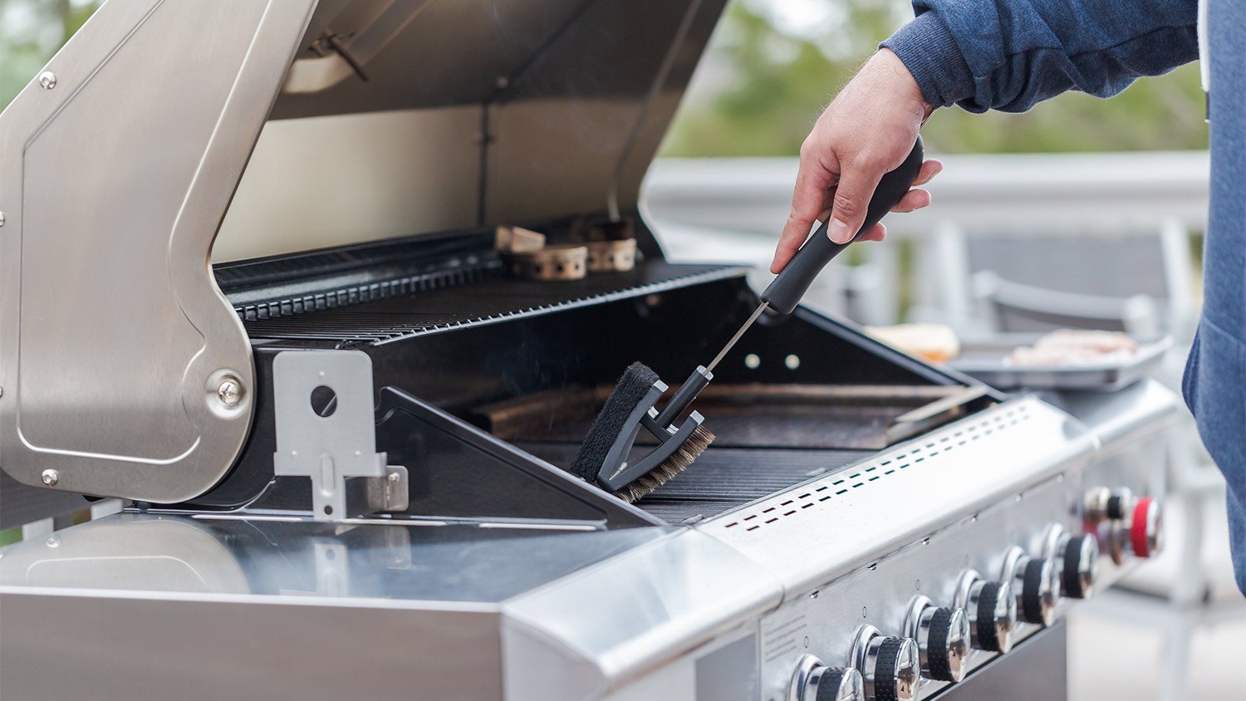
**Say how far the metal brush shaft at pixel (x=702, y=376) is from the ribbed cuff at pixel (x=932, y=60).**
About 0.3 m

